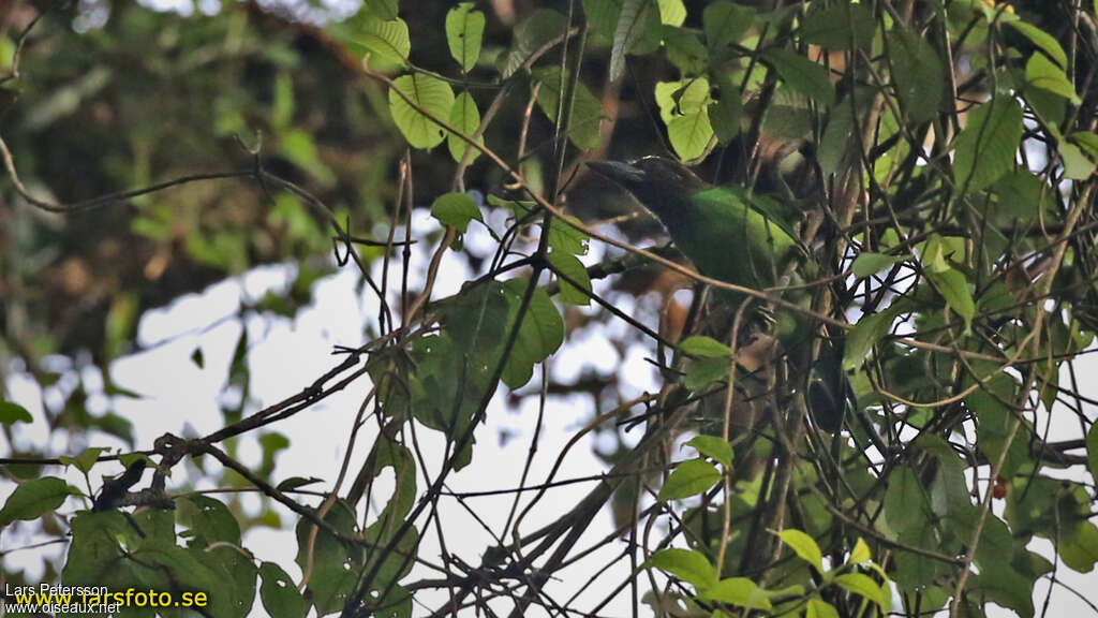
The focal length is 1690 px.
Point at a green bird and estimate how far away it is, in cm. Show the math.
Location: (741, 260)
Edges: (651, 157), (851, 396)
Apparent size = √((851 - 651)² + (396 - 157)²) = 312 px
Real size ≈ 25.6 cm
Distance from the camera = focal length × real size / apparent size = 1690 × 25.6 / 312 = 138.7 cm
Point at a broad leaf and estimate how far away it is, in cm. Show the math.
Location: (988, 144)
Edges: (966, 189), (1010, 98)
Apparent size = √((1010 - 966)² + (189 - 98)²) = 101 px
Real size ≈ 6.4 cm
Distance from the camera = focal length × real size / apparent size = 1690 × 6.4 / 101 = 107.1 cm
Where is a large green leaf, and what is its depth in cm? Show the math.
Location: (531, 333)
Edges: (523, 384), (536, 290)
Apparent size = √((536 - 523)² + (384 - 290)²) = 95 px
Real size ≈ 6.5 cm
Distance from the camera = focal length × real size / apparent size = 1690 × 6.5 / 95 = 115.6 cm
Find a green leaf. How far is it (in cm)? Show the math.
Location: (329, 560)
Edges: (327, 614), (337, 500)
Apparent size = √((337 - 327)² + (614 - 500)²) = 114 px
Real size ≈ 7.9 cm
Distance from the camera = focal length × real size / apparent size = 1690 × 7.9 / 114 = 117.1 cm
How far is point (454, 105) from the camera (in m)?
1.211
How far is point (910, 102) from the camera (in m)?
1.107
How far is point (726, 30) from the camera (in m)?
1.083
